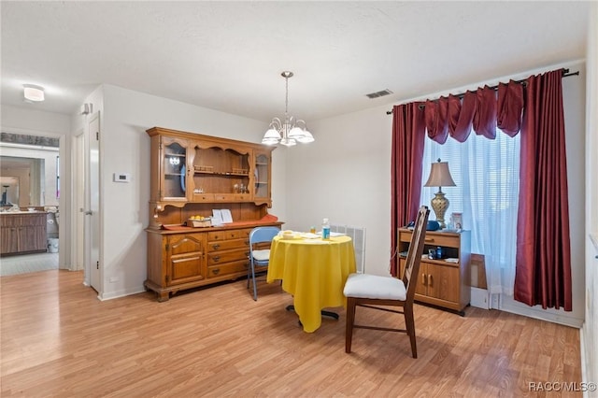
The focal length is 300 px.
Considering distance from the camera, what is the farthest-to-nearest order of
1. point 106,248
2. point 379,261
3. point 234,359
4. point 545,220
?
point 379,261
point 106,248
point 545,220
point 234,359

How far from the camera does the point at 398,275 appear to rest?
3549mm

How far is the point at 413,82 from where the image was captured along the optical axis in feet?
10.6

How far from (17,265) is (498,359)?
22.4 feet

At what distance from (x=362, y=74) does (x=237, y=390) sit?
290cm

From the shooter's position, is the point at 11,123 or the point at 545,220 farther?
the point at 11,123

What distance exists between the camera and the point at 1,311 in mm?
3047

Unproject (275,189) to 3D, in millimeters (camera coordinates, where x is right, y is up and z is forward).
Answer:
(-417, 172, 5172)

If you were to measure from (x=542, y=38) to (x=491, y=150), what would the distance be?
110 cm

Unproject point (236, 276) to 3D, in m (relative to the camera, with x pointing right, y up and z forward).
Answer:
(-0.83, -1.03, 3.96)

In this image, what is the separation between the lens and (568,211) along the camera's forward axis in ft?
8.66

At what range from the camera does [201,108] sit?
4.20 metres

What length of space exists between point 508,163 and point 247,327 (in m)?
3.03

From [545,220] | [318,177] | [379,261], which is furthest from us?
[318,177]

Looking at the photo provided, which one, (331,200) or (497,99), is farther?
(331,200)

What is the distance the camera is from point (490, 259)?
3.14m

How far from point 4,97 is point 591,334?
6.15 m

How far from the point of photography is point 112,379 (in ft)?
6.28

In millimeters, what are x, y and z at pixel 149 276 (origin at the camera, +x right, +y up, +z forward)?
(-1850, -951, 3646)

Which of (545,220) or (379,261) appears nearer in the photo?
(545,220)

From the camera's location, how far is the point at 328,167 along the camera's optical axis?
4656 mm

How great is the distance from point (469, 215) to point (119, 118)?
4148 mm

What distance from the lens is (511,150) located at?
117 inches
